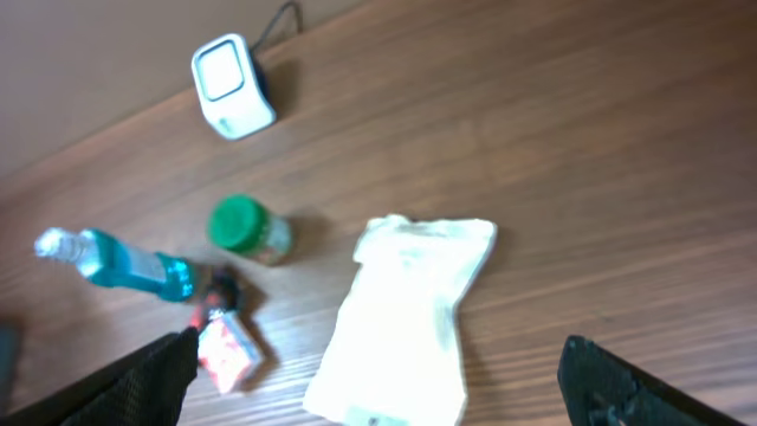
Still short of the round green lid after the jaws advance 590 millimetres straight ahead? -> no
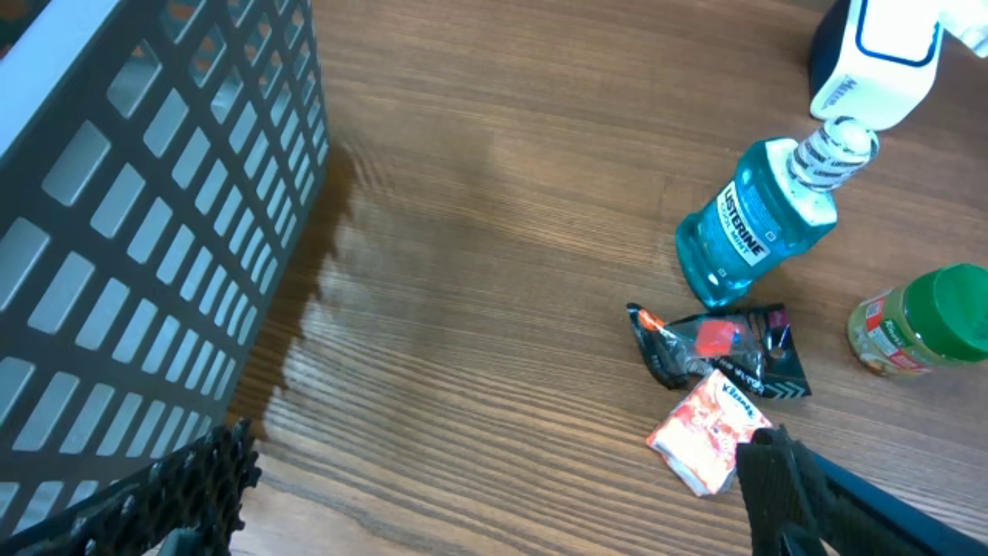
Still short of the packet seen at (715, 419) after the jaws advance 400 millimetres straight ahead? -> no
